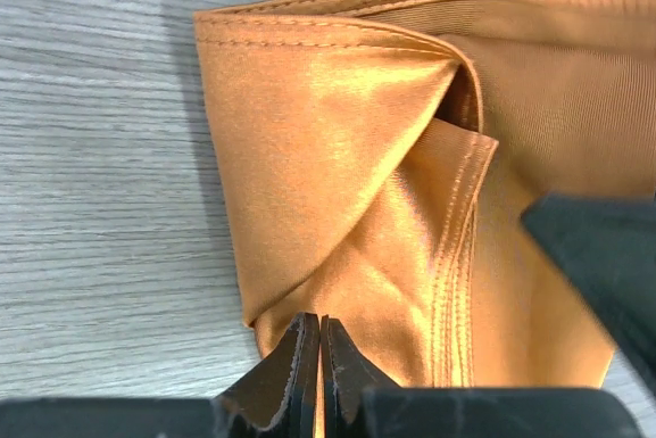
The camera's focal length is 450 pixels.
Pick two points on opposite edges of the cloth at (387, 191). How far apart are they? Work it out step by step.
Actual span ≈ 13.1 cm
Endpoints: (224, 191), (653, 191)
Apparent span = 653 − 224 = 429 px
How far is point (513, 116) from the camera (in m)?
0.145
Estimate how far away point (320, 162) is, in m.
0.116
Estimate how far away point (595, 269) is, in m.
0.122
